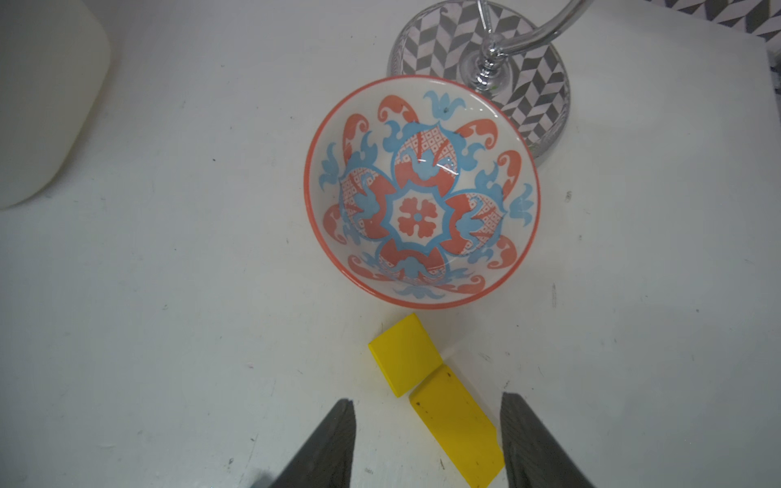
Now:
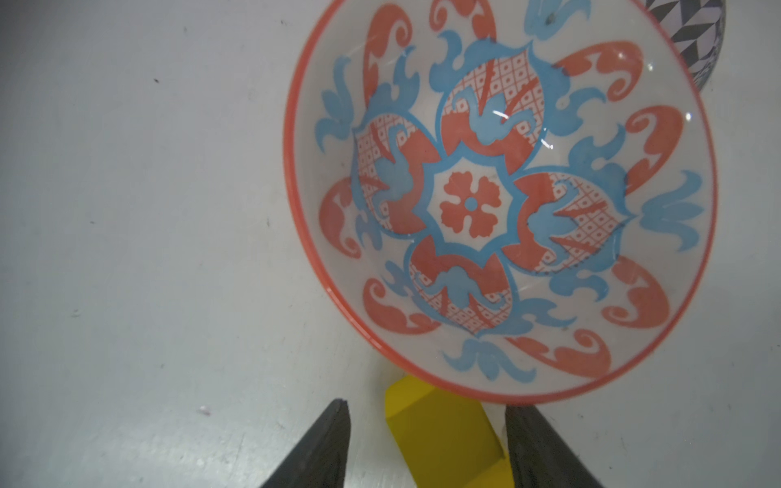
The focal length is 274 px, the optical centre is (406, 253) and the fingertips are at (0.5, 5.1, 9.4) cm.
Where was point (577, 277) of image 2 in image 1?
[481, 252]
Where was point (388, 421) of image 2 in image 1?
[372, 352]
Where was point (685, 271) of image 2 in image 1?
[525, 236]
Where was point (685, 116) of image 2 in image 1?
[520, 154]
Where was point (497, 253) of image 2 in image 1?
[437, 246]
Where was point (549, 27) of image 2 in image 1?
[446, 113]
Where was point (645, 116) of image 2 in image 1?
[504, 156]
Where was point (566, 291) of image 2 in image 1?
[474, 261]
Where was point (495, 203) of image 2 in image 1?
[433, 215]
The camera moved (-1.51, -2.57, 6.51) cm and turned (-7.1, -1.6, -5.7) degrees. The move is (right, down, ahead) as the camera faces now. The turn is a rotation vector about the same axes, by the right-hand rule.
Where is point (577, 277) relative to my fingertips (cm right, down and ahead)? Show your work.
Same point in image 1: (481, 252)
Lens distortion: small
Corrected for the turn = (481, 252) rotated by (7.1, 1.6, 5.7) degrees = (491, 226)
Shift in x = 491 - 577 = -86 px
Pixels from centre = 491 - 406 = 85 px
Depth = (focal length · move right - pixels from centre · move ahead) / shift = (274 · (-1.51) - 85 · 6.51) / (-86) = (-413.74 - 553.35) / (-86) = -967.09 / (-86) = 11.2 cm
Right of the camera = (x - centre x) · depth / focal length = (577 - 406) · 11.2 / 274 = 7.0 cm
Down from the camera = (y - centre y) · depth / focal length = (277 - 253) · 11.2 / 274 = 1.0 cm
Offset = (right, down, depth) - fingertips = (7.0, 1.0, 11.2) - (0.5, 5.1, 9.4) = (6.5, -4.1, 1.8) cm
If I closed now, would that point be between the fingertips? no
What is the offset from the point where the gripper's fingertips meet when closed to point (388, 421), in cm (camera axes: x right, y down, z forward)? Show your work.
Same point in image 1: (372, 352)
Lens distortion: small
Corrected for the turn = (372, 352) rotated by (7.1, 1.6, 5.7) degrees = (373, 312)
Shift in y = 312 - 421 = -109 px
Pixels from centre = 312 - 253 = 59 px
Depth = (focal length · move down - pixels from centre · move ahead) / shift = (274 · (-2.57) - 59 · 6.51) / (-109) = (-704.18 - 384.09) / (-109) = -1088.27 / (-109) = 10.0 cm
Right of the camera ≈ -0.7 cm
Down from the camera ≈ 5.7 cm
Offset = (right, down, depth) - fingertips = (-0.7, 5.7, 10.0) - (0.5, 5.1, 9.4) = (-1.2, 0.6, 0.6) cm
If I closed now, would that point be between the fingertips? yes
